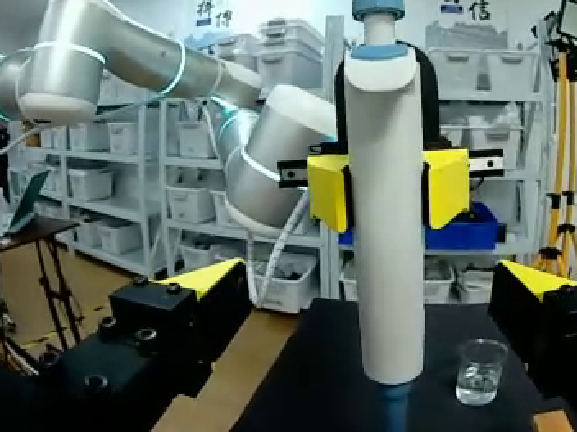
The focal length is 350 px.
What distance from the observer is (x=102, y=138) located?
2729 mm

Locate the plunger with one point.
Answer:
(377, 5)

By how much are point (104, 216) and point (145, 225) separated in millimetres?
897

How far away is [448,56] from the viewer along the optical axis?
59.85 inches

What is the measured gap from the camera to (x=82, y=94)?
0.40 metres

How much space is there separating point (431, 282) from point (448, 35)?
162.2 centimetres

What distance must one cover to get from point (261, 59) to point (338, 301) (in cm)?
160.0

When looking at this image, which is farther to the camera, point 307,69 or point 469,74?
point 307,69

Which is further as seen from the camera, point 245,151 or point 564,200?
point 564,200

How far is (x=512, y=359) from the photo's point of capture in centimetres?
44.7

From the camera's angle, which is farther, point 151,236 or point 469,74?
point 151,236

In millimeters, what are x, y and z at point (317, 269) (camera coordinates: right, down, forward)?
(169, 333, 2147)

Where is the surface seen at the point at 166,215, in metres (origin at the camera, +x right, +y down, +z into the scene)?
(-0.864, 0.026, 2.340)

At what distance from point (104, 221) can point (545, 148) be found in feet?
11.01

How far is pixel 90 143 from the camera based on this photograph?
2646mm

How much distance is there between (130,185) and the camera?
3011 millimetres

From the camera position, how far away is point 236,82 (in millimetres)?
678

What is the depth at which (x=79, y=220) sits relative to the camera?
9.479 feet
